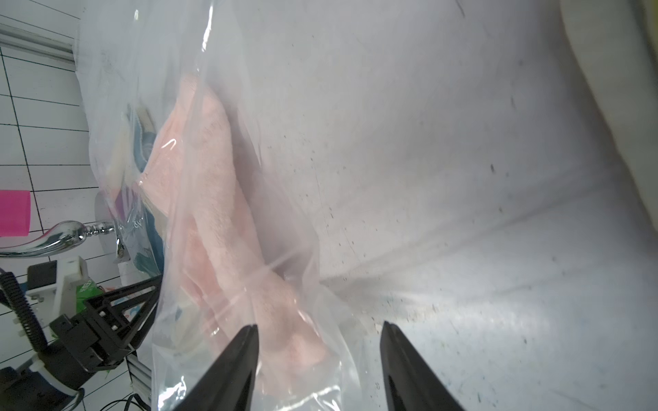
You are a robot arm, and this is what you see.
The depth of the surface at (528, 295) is 124 millimetres.
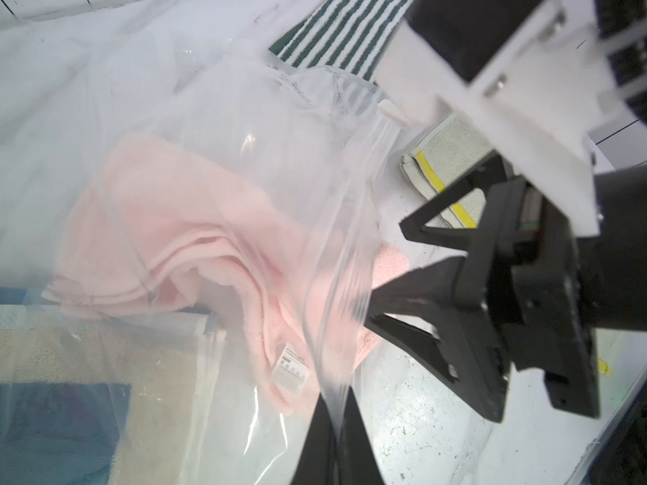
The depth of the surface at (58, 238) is 235 millimetres.
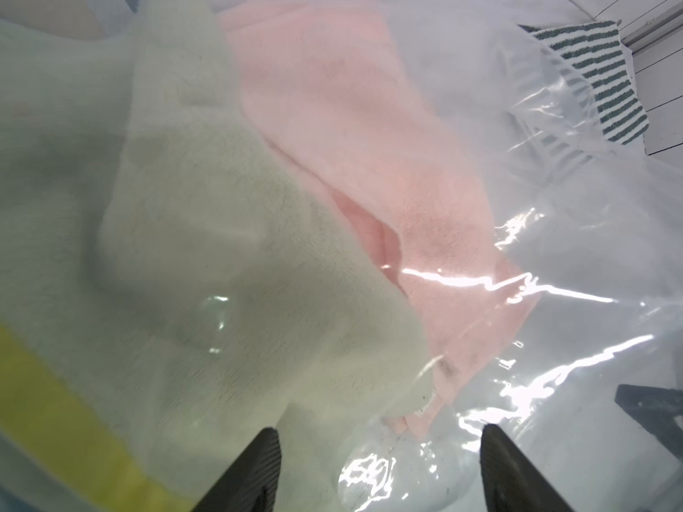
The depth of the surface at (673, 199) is 509 millimetres.
